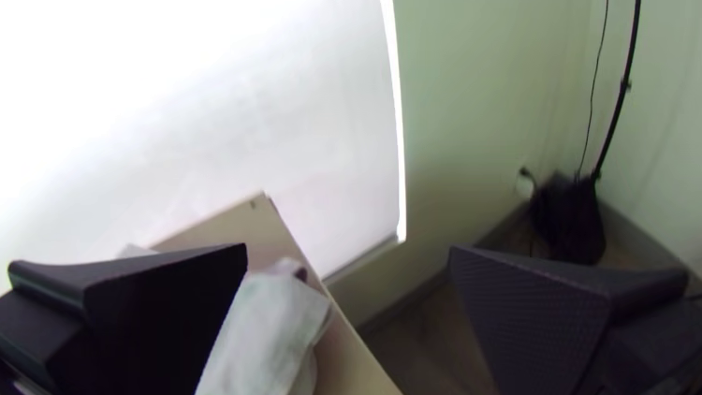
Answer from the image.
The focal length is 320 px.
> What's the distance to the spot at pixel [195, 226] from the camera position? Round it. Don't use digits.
thirty-nine centimetres
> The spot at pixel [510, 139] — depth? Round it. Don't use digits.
eighty-three centimetres
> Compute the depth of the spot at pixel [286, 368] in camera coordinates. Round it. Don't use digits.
twenty centimetres
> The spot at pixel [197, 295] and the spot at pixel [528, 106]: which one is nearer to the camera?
the spot at pixel [197, 295]
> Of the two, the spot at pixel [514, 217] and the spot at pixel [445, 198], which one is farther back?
the spot at pixel [514, 217]
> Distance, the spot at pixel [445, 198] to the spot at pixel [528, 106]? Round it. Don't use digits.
thirty-seven centimetres
